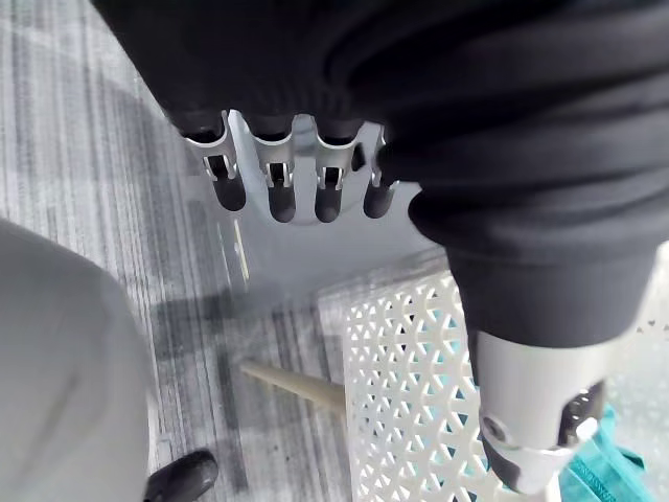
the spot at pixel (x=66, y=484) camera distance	5.6in
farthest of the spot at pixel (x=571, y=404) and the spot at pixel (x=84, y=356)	the spot at pixel (x=84, y=356)
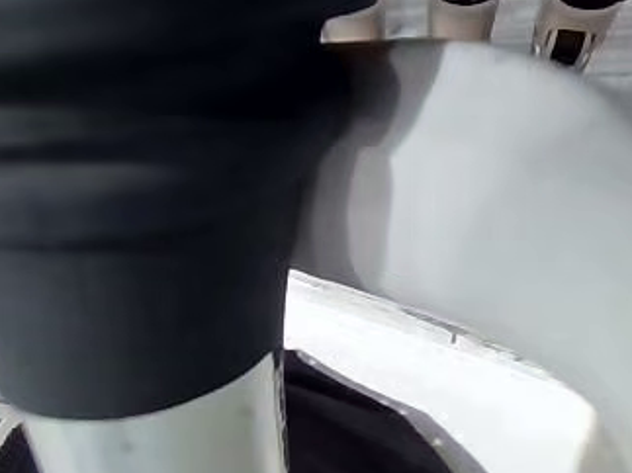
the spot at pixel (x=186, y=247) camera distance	2.2in
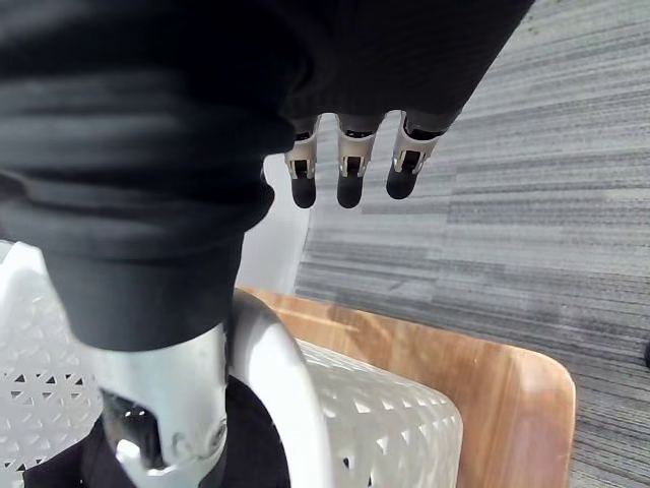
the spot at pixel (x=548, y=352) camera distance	20.2in
